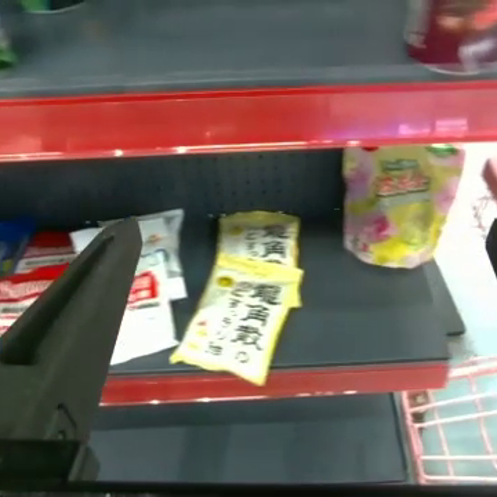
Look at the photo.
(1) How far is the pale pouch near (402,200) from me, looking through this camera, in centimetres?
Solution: That's 66.0 centimetres.
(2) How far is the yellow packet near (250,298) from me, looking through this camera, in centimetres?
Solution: That's 65.5 centimetres.
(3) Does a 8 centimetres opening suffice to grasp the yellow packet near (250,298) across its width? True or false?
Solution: false
